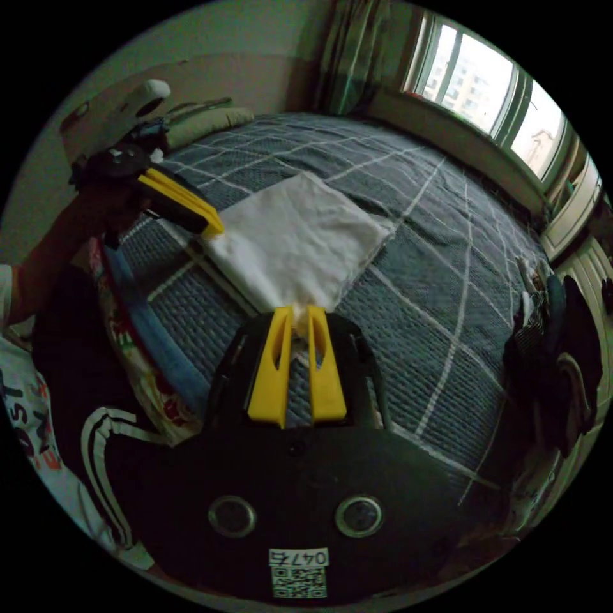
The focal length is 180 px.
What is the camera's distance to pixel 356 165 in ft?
1.394

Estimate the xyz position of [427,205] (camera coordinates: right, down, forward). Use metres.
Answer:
(0.338, -0.296, 0.395)

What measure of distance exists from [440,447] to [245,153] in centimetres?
78.2

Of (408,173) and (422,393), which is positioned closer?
(422,393)

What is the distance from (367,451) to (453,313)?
12.35 inches

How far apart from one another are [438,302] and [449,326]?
4.5 centimetres

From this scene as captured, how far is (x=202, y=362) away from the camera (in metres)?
0.174

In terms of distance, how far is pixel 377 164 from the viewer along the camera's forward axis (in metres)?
0.458

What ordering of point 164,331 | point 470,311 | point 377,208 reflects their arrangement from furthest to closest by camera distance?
point 377,208 → point 470,311 → point 164,331

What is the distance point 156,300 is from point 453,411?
1.442 feet

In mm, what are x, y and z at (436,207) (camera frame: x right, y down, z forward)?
(381, -305, 404)

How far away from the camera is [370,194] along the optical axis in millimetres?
356

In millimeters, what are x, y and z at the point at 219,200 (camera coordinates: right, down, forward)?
(-170, -210, 285)

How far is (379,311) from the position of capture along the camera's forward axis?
232 millimetres

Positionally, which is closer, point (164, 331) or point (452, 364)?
point (164, 331)

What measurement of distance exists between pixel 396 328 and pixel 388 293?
0.054 m

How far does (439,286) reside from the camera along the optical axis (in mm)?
272

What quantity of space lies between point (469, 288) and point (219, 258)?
45.4cm

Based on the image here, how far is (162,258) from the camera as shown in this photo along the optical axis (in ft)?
0.716

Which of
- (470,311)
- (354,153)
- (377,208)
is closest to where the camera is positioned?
(470,311)

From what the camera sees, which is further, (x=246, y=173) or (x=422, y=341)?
(x=246, y=173)

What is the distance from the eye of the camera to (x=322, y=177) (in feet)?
1.164

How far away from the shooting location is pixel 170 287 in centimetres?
20.3
